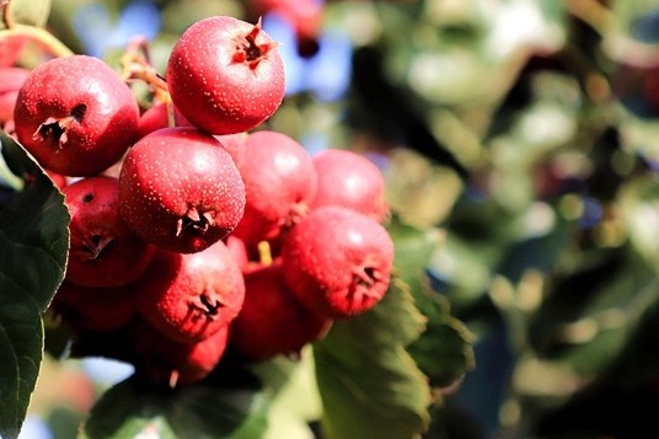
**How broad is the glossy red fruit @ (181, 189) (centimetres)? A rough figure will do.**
2 centimetres

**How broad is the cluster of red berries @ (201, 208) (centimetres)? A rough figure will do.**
6 centimetres

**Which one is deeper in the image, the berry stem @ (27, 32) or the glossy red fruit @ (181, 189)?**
the berry stem

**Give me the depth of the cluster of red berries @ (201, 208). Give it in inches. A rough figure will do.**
9 inches

